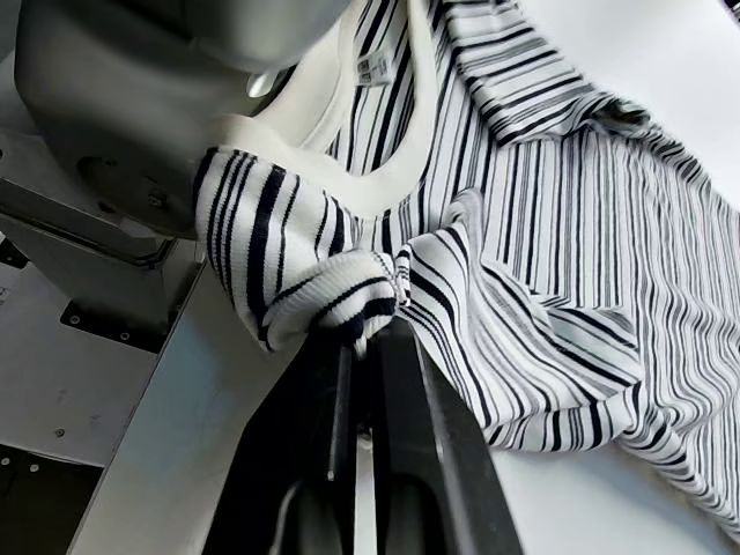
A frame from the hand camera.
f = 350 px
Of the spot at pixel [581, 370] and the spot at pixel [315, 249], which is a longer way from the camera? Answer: spot at pixel [581, 370]
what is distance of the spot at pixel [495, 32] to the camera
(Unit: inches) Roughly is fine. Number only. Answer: 9
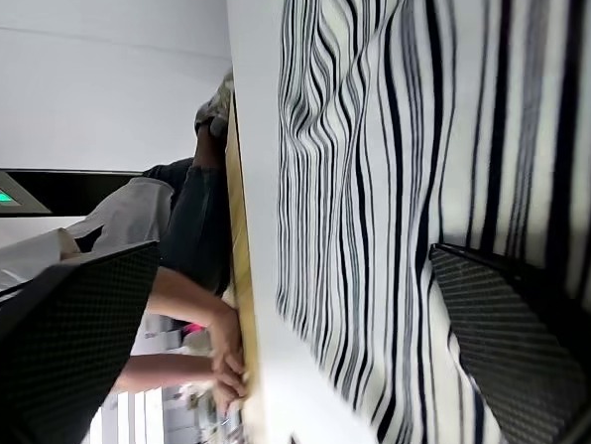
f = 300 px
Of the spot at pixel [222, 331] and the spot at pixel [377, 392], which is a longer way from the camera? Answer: spot at pixel [222, 331]
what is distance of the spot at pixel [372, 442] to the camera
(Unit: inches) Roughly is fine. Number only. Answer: 5
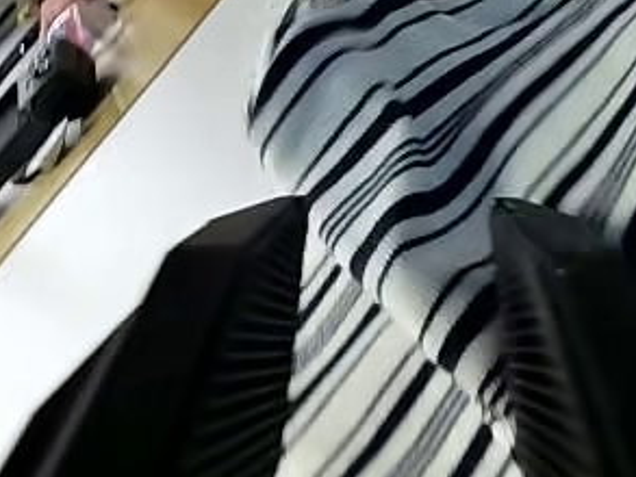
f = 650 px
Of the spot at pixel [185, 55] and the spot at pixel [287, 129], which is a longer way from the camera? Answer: spot at pixel [185, 55]
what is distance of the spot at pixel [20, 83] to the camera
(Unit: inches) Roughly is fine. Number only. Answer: 19
